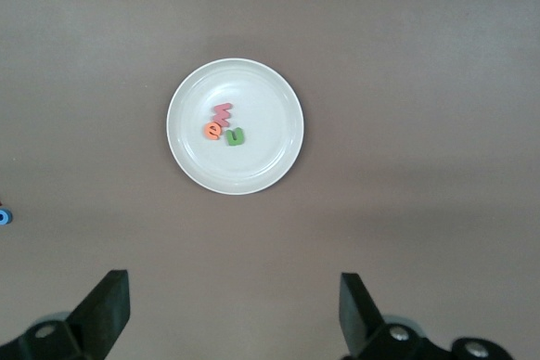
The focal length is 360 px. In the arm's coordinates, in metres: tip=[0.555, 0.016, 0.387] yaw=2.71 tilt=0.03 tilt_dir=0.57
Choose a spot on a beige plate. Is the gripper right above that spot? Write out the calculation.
Beige plate: at (268, 158)
Spot straight below the gripper: (256, 152)
Error right in the image ≈ 0.019 m
Error up in the image ≈ -0.009 m
Image right, in the arm's axes = (cos(yaw), sin(yaw)) = (cos(2.71), sin(2.71)) = (-0.908, 0.418)
Image up, in the arm's axes = (-sin(yaw), cos(yaw)) = (-0.418, -0.908)
Move = error right · image right + error up · image up = 0.019 · (-0.908, 0.418) + (-0.009) · (-0.418, -0.908) = (-0.013, 0.016) m
Goal = tip + move = (0.555, 0.016) + (-0.013, 0.016) = (0.542, 0.032) m
Distance to move = √((-0.013)² + 0.016²) = 0.021 m
Lined up (within 0.02 m)? 0.021 ≥ 0.02, so no
